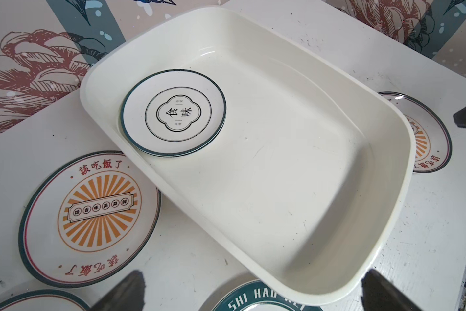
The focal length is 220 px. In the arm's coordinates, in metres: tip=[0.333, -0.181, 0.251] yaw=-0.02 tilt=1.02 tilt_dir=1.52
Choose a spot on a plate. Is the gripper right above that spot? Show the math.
Plate: pixel (93, 210)
Going straight down, the gripper lands at: (239, 294)
Offset right in the image ~ -0.217 m
Offset up in the image ~ 0.101 m
Image right, in the arm's axes = (cos(yaw), sin(yaw)) = (cos(-0.02), sin(-0.02)) = (1.000, -0.020)
Image up, in the arm's axes = (-sin(yaw), cos(yaw)) = (0.020, 1.000)
Move = offset right * image right + offset up * image up = -0.217 * (1.000, -0.020) + 0.101 * (0.020, 1.000) = (-0.215, 0.105) m
New position = tip + move = (0.333, -0.181) + (-0.215, 0.105) = (0.118, -0.076) m
Distance to move = sqrt((-0.215)**2 + 0.105**2) = 0.239 m
Lined up (within 0.02 m)? 0.239 >= 0.02, so no
